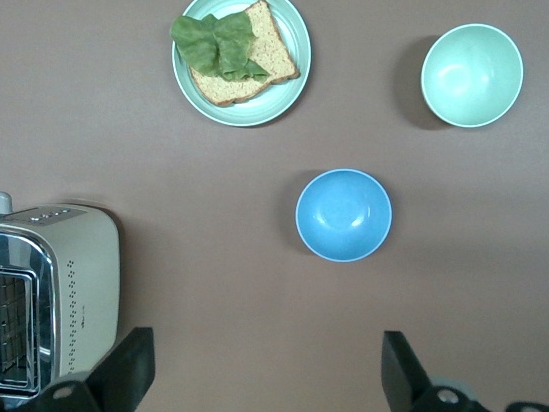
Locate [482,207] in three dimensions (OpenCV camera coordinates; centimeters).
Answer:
(32.3, 0.2, 58.3)

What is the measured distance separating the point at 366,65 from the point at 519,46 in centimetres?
22.4

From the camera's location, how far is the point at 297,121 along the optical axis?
0.589 metres

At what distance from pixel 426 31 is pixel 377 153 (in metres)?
0.190

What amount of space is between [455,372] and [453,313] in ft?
0.340

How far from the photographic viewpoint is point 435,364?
24.62 inches

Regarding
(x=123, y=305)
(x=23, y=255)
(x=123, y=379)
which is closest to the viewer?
(x=123, y=379)

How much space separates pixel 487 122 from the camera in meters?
0.513

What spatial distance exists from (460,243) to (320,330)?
26.4cm

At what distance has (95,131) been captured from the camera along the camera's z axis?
2.016 ft

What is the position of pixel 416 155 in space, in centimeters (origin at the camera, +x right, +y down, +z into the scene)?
(21.7, -7.7, 58.2)

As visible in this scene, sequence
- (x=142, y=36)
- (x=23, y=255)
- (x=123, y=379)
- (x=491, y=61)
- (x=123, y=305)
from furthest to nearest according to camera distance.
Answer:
(x=123, y=305) > (x=142, y=36) > (x=491, y=61) > (x=23, y=255) > (x=123, y=379)

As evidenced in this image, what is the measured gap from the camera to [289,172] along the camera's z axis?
60.2 centimetres

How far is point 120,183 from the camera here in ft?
2.047

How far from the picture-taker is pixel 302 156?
0.597 m

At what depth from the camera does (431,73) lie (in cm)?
54.3

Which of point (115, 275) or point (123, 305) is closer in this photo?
point (115, 275)

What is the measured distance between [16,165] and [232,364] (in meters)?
0.475

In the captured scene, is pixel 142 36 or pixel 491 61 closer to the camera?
pixel 491 61

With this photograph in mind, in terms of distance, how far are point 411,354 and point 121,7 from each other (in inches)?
24.95

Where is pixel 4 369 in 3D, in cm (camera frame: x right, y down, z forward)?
(-33.6, 20.4, 49.7)

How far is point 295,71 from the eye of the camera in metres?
0.553
